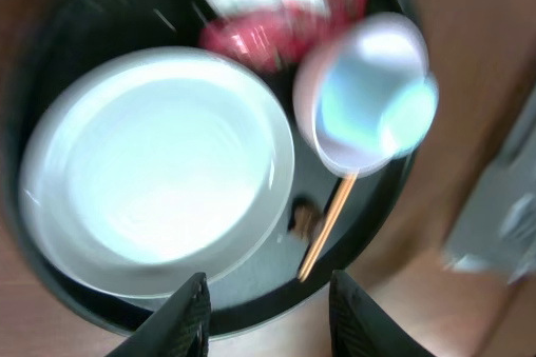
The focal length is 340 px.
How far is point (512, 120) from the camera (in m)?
0.504
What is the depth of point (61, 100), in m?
0.198
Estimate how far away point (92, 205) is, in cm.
22.9
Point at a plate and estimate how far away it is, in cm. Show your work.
Position in the image: (157, 169)
Endpoints: (23, 215), (289, 128)
Span in the image = sqrt((289 - 23)**2 + (215 - 128)**2) = 280 px
True span ~ 19.0 cm
Depth = focal length * true span / span in the image = 340 * 19.0 / 280 = 23.1 cm
